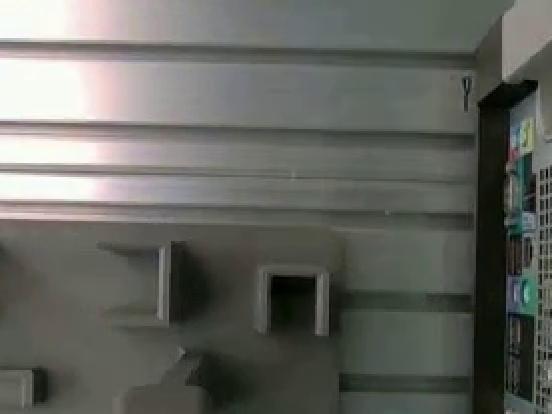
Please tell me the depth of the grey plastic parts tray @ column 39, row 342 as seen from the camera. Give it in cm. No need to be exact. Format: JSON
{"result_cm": 38}
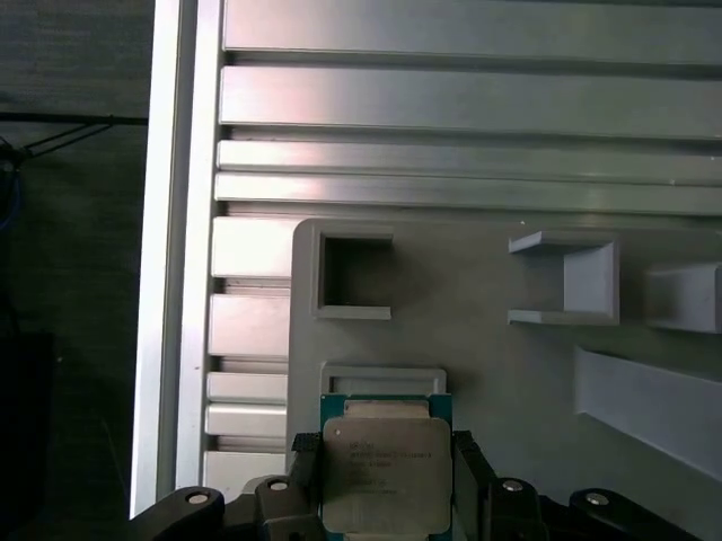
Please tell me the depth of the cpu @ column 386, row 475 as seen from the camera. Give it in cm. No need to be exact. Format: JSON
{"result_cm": 15}
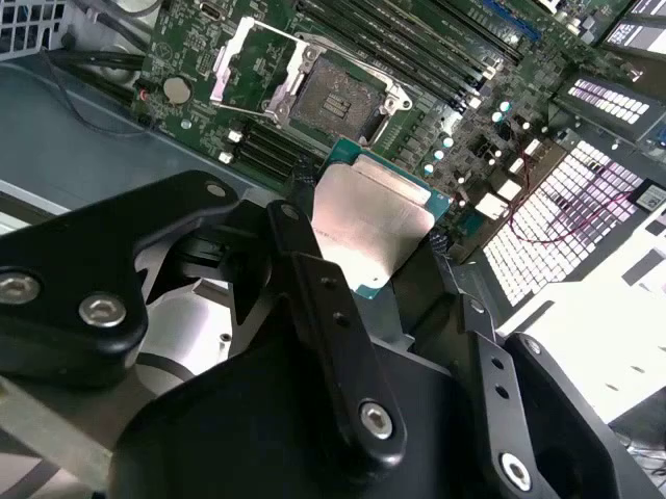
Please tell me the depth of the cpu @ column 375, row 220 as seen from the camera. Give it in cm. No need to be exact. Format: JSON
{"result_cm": 14}
